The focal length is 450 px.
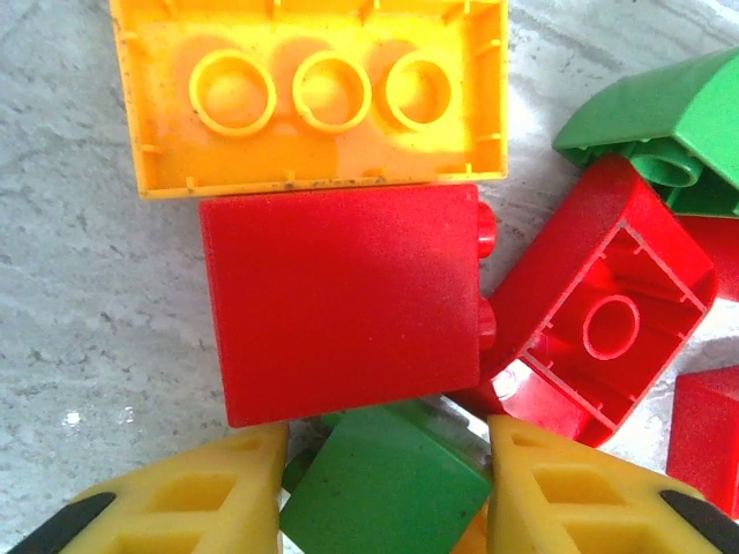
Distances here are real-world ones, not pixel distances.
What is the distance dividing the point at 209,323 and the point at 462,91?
6.7 cm

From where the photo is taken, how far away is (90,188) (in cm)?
8.0

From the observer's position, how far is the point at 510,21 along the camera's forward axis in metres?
0.09

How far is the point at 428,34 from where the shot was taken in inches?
3.29

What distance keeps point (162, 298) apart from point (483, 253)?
0.06 m

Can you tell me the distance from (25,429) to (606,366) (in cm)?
11.6

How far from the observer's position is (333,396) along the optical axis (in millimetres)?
65

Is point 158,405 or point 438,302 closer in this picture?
point 438,302

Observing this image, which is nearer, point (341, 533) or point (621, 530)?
point (621, 530)

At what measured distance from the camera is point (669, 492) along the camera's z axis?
0.06m

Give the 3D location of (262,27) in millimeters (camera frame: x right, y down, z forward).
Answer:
(-19, -42, 76)

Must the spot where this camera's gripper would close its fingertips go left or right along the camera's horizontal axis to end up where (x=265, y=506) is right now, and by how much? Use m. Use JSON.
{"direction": "left", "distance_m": 0.018}

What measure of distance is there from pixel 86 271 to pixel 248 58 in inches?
1.90

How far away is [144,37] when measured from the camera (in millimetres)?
71

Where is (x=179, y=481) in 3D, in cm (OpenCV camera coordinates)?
(-3.0, 3.2, 7.0)

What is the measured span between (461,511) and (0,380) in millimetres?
85

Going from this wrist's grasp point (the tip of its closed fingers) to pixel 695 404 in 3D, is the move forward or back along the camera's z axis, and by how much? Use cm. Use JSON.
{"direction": "forward", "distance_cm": 2.7}

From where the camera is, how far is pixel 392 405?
80 millimetres

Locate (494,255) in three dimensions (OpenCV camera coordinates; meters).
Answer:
(0.027, -0.005, 0.102)

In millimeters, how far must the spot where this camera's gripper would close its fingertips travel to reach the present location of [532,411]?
32

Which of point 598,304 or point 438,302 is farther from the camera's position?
point 598,304

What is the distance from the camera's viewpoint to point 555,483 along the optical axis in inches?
2.76

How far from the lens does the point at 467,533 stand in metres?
0.09

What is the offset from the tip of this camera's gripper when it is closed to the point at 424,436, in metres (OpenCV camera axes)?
(0.007, -0.008, -0.017)
